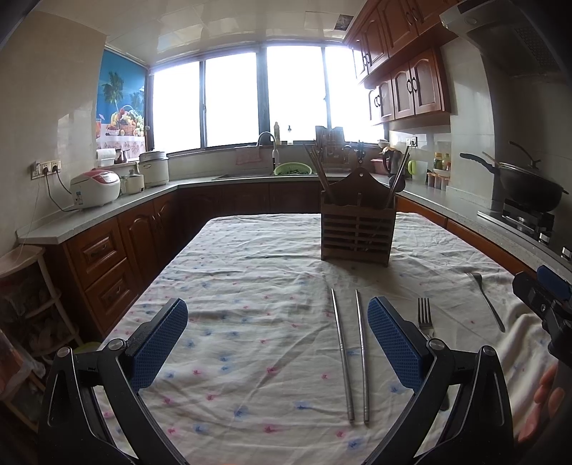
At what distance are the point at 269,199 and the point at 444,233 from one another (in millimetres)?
1204

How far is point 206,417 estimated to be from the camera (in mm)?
142

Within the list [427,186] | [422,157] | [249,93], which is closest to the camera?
[427,186]

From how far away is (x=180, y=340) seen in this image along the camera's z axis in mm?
240

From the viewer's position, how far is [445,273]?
0.340 metres

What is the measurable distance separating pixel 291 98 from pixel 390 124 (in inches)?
41.98

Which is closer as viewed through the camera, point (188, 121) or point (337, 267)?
point (337, 267)

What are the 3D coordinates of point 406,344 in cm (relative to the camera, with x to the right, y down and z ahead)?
(5.1, 4.2, 6.6)

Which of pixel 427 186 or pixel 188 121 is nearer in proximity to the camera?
pixel 427 186

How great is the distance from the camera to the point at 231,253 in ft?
1.597

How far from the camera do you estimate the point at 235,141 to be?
2.143m

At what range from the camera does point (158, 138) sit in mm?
2114

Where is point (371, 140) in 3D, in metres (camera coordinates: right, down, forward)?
(1.013, -0.996, 2.023)

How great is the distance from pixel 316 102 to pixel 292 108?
0.255 m

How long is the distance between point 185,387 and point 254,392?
72 mm

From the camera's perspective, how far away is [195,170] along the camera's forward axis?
2.066 metres

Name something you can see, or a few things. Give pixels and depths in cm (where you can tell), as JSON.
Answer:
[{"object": "fork", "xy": [424, 318], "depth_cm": 24.2}, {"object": "sink", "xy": [244, 176]}, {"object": "wooden utensil holder", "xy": [358, 229], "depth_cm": 39.5}, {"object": "table", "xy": [250, 272], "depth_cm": 40.2}, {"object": "wok", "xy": [529, 186]}, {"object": "rice cooker", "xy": [95, 188], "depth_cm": 89.6}]

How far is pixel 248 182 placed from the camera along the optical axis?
4.997 feet
